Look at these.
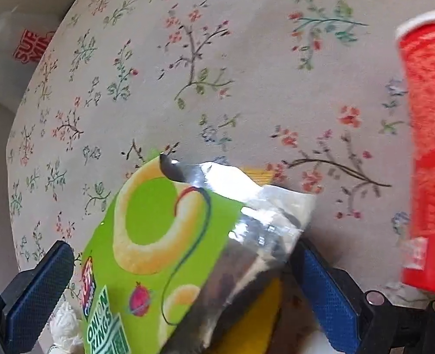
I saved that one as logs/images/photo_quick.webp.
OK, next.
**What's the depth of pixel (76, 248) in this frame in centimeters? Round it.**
19 centimetres

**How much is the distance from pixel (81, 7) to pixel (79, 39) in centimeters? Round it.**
6 centimetres

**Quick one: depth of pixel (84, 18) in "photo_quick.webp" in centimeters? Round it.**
23 centimetres

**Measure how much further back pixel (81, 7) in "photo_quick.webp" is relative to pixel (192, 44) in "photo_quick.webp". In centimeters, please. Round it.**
8 centimetres

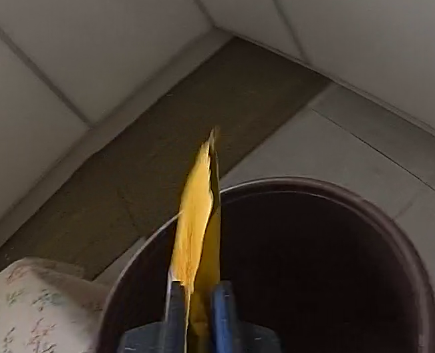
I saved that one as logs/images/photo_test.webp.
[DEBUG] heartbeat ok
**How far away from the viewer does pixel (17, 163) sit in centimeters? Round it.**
94 centimetres

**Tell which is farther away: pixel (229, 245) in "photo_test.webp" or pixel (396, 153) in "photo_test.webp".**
pixel (396, 153) in "photo_test.webp"

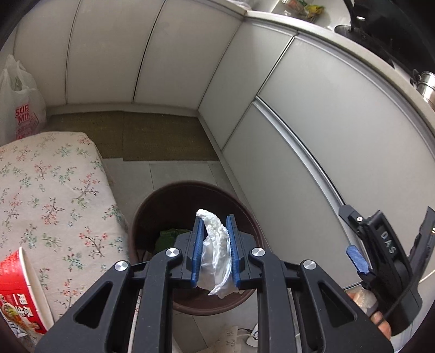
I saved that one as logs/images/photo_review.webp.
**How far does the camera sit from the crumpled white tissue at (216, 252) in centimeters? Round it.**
9 centimetres

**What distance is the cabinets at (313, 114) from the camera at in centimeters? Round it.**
39 centimetres

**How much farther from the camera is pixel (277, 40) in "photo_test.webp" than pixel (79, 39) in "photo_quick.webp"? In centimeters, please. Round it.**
52 centimetres

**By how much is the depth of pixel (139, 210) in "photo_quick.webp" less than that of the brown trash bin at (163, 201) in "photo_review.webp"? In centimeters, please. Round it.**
20 centimetres

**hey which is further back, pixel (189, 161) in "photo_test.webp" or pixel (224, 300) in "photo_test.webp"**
pixel (189, 161) in "photo_test.webp"

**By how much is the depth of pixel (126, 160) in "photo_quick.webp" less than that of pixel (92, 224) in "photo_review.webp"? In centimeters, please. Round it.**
5 centimetres

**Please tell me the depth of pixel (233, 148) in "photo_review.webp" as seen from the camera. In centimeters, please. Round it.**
71 centimetres

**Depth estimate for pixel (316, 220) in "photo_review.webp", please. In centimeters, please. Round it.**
40 centimetres

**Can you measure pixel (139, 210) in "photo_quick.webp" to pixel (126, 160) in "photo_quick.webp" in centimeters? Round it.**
7 centimetres

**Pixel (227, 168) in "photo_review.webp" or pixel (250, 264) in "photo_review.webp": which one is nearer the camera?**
pixel (250, 264) in "photo_review.webp"

